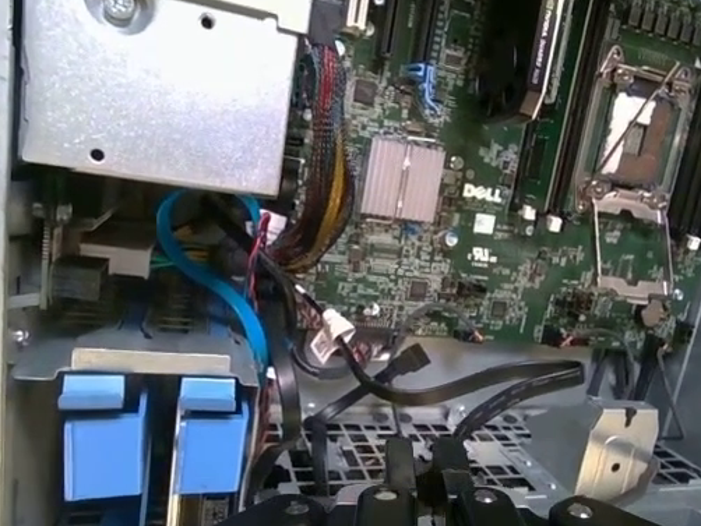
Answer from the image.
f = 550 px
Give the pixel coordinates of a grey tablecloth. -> I can't see the grey tablecloth here.
